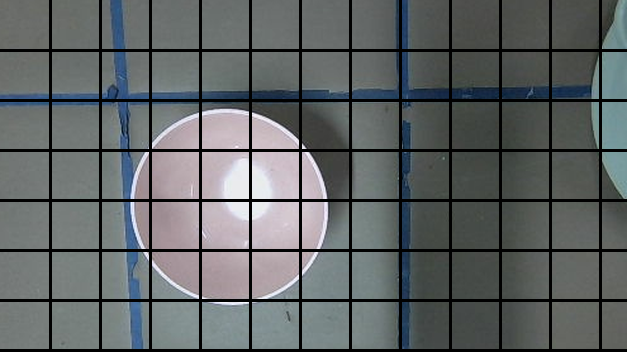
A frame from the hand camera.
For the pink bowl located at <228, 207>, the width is one hundred forty-nine millimetres.
